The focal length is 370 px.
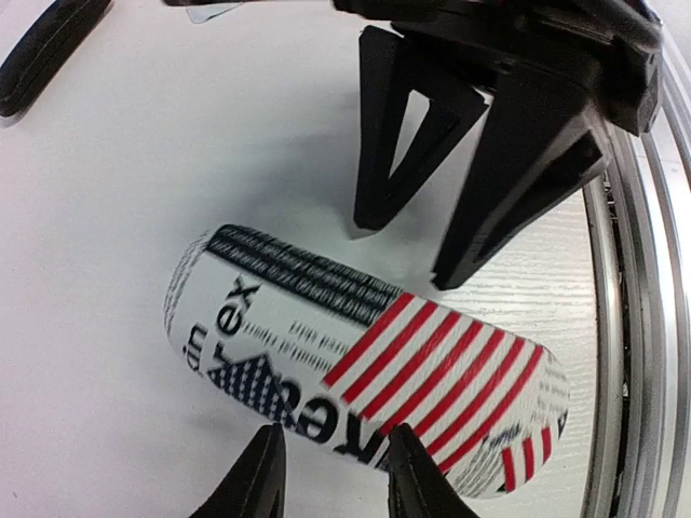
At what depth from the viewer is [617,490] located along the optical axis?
0.371 ft

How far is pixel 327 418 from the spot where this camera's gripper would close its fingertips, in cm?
1.4

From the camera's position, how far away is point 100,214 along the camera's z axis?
0.186 m

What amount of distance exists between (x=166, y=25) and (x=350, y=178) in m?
0.204

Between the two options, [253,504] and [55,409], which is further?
[55,409]

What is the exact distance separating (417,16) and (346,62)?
0.367ft

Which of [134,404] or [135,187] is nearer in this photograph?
[134,404]

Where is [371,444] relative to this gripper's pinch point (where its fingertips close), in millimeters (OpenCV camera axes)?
(12, 7, 11)

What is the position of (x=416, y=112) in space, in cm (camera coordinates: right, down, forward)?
(4.1, -7.1, 17.5)

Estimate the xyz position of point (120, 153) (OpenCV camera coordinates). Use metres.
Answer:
(-0.133, -0.061, 0.196)

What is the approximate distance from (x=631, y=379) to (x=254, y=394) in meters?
0.167

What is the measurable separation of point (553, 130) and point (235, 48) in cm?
20.3

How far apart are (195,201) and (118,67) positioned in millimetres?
154

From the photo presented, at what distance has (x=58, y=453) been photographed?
151 millimetres

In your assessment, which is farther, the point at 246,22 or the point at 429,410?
the point at 246,22

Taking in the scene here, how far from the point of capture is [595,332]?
0.137m

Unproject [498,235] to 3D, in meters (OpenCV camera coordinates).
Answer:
(0.057, -0.006, 0.120)

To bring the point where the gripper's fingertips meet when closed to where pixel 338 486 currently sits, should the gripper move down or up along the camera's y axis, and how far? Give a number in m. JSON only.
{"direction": "down", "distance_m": 0.046}

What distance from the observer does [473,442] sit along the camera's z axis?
3.79 inches

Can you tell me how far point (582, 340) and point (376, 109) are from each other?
5.22 inches

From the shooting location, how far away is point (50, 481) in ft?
0.482

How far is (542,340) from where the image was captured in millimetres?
140

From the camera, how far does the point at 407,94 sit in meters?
0.122

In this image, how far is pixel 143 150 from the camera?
19.3 cm

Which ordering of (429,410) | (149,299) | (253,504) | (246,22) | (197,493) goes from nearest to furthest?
1. (253,504)
2. (429,410)
3. (197,493)
4. (149,299)
5. (246,22)

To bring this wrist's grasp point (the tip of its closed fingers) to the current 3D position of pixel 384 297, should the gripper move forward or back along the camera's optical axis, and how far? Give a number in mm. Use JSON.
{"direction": "forward", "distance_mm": 20}

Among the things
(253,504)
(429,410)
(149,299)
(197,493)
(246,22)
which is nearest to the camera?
(253,504)
